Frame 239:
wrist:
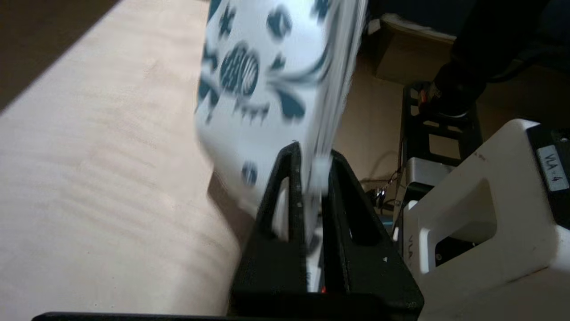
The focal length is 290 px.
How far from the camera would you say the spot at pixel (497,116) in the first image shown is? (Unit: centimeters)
149.7

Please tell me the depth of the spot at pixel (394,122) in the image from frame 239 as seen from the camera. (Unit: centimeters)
135.3

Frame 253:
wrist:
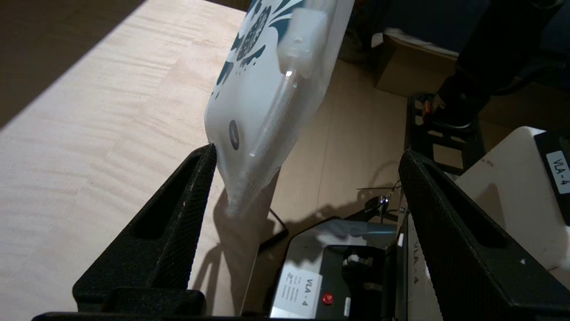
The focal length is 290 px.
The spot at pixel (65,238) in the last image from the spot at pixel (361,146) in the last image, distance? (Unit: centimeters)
120.8

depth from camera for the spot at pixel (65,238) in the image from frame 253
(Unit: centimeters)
18.6

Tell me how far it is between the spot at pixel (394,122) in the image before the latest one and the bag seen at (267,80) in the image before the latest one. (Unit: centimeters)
133.9

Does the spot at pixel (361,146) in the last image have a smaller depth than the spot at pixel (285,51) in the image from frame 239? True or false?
False

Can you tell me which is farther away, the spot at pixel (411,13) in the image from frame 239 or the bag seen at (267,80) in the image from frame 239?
spot at pixel (411,13) in the image from frame 239

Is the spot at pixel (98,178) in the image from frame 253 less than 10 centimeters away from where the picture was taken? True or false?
False

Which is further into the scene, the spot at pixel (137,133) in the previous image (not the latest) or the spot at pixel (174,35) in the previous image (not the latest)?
spot at pixel (174,35) in the previous image (not the latest)

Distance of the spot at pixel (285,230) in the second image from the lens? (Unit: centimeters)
101.2

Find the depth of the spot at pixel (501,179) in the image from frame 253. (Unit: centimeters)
28.3

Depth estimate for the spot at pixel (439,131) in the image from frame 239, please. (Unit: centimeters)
55.6

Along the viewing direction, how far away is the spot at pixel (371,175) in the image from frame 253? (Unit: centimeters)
121.3

